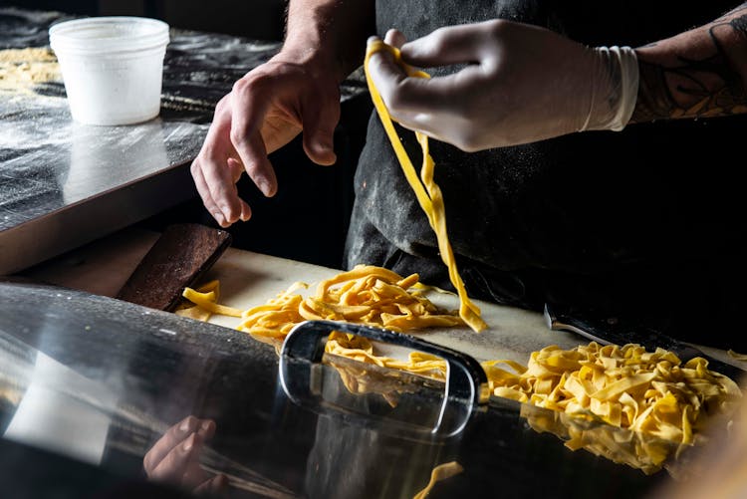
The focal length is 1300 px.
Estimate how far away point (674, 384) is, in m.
0.886
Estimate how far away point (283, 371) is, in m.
0.801
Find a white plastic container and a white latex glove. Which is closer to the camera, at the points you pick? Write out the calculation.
White plastic container: pixel (112, 67), depth ≈ 131.2 cm
White latex glove: pixel (505, 84), depth ≈ 83.0 cm
Compare the depths: 83.0 < 131.2
Closer: white latex glove
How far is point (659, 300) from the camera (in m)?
1.110
